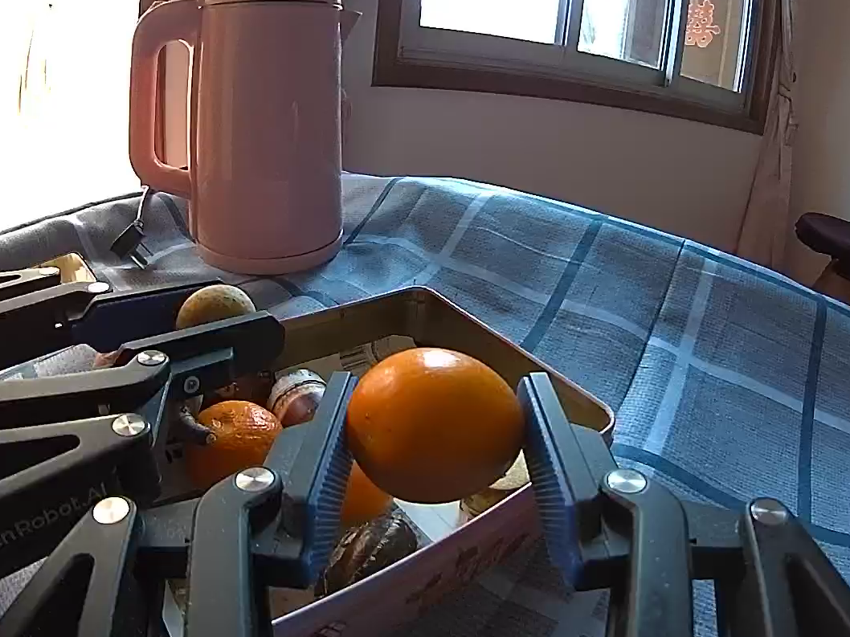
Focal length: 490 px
With the origin at the pink kettle and x increasing to the right in the image, is the orange located at (431, 424)'s x coordinate positive or negative?
positive
Of the orange located at (431, 424) or the pink kettle, which would a left-moving sweep hit last?
the pink kettle
Lowering the maximum range of a depth filter until one of the pink kettle or the orange located at (431, 424) is dropped, which goes first?
the pink kettle
If a short strip of tape had to go all the way around its width, which is it less likely to reach around, the orange located at (431, 424) or the pink kettle?
the pink kettle
